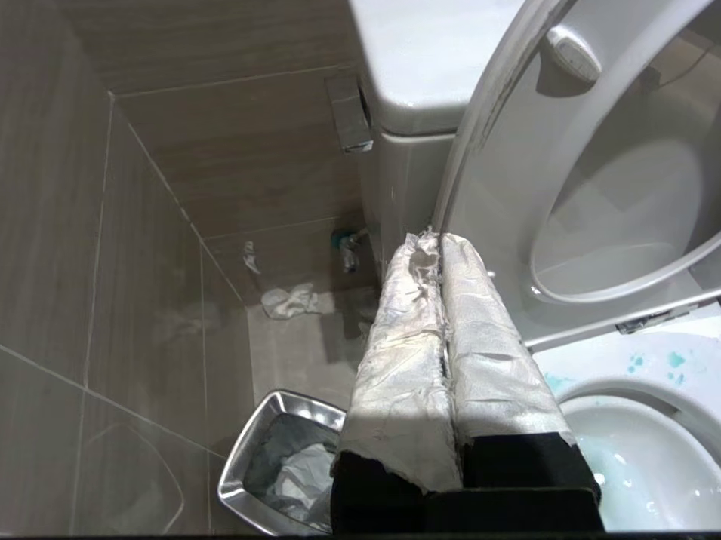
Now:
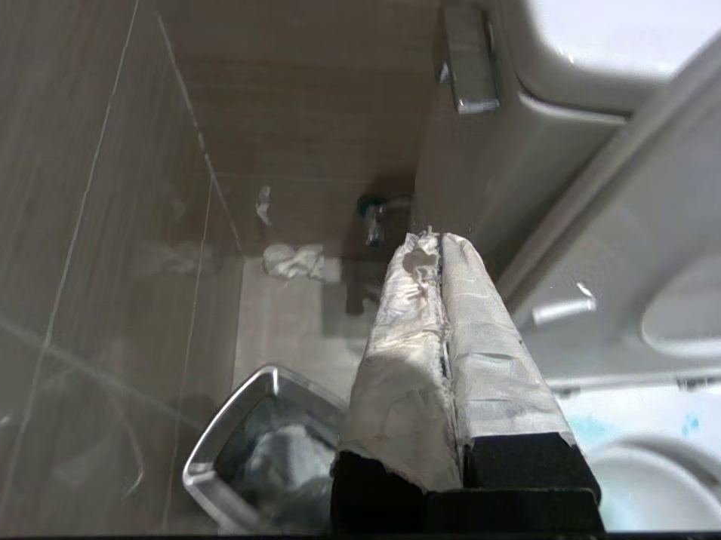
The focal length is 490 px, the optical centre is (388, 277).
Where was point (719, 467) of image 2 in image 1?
[673, 397]
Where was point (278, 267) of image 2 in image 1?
[276, 309]
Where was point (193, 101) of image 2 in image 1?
[171, 183]
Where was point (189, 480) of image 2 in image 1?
[223, 496]
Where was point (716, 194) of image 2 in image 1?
[534, 173]
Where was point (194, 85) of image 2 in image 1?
[168, 170]
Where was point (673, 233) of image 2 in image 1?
[521, 207]
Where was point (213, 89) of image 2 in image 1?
[184, 170]
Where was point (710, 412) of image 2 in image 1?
[650, 348]
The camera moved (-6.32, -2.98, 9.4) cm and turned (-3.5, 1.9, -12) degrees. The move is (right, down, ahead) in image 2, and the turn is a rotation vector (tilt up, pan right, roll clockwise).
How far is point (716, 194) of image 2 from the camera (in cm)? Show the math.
In image 1: (534, 173)
Lens distortion: small
Without the rotation = (534, 173) rotated by (3.5, -1.9, 12) degrees = (540, 174)
Shift in x = 540 − 716 = -176 px
Pixels from centre = 540 − 388 = 152 px
Depth = (focal length × move right − pixels from centre × move ahead) ÷ shift = (490 × (-6.32) − 152 × 9.4) ÷ (-176) = (-3096.8 − 1428.8) ÷ (-176) = -4525.6 ÷ (-176) = 25.7 cm
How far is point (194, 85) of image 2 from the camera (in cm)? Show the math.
In image 1: (168, 170)
Lens distortion: small
Without the rotation = (168, 170) rotated by (3.5, -1.9, 12) degrees = (175, 90)
Shift in x = 175 − 194 = -19 px
Pixels from centre = 175 − 388 = -213 px
Depth = (focal length × move right − pixels from centre × move ahead) ÷ shift = (490 × (-6.32) − (-213) × 9.4) ÷ (-19) = (-3096.8 − (-2002.2)) ÷ (-19) = -1094.6 ÷ (-19) = 57.6 cm
